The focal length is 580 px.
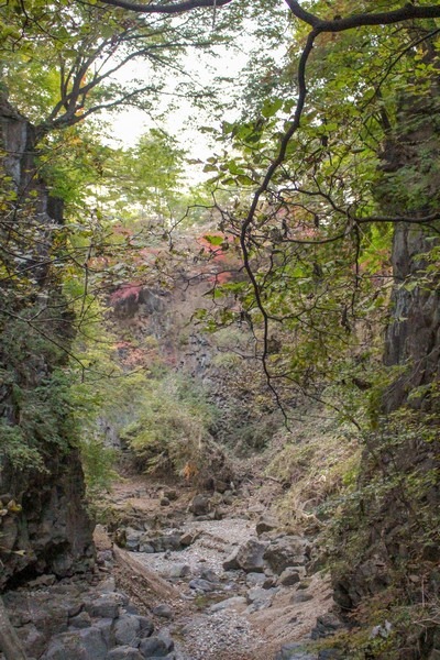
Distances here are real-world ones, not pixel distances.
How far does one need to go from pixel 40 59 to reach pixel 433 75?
211 inches

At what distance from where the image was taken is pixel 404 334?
21.4 feet

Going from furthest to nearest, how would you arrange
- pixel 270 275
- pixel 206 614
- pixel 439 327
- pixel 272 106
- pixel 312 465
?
pixel 312 465 > pixel 206 614 > pixel 439 327 > pixel 270 275 > pixel 272 106

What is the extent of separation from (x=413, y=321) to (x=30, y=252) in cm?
429

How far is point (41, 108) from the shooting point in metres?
9.64

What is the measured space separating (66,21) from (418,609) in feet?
14.3

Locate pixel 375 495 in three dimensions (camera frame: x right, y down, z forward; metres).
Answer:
(1.37, 1.45, 5.07)

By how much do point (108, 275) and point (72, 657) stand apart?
4823mm

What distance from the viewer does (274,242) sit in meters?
2.94

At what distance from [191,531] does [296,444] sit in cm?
406

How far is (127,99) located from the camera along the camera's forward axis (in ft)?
32.0

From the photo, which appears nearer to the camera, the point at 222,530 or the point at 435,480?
the point at 435,480

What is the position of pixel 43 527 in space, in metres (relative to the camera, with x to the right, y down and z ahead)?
(-2.43, 2.72, 7.94)

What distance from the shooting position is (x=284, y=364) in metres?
4.66

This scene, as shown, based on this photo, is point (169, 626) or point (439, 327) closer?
point (439, 327)

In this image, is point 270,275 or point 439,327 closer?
point 270,275

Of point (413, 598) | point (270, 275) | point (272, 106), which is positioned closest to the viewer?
point (272, 106)

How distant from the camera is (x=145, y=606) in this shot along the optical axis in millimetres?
8594

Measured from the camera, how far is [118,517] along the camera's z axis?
1306 centimetres

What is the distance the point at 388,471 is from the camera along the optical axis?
18.1ft

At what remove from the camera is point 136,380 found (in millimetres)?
10875

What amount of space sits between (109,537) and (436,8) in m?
11.2

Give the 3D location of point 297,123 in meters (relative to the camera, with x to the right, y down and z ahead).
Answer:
(0.29, -0.76, 2.13)
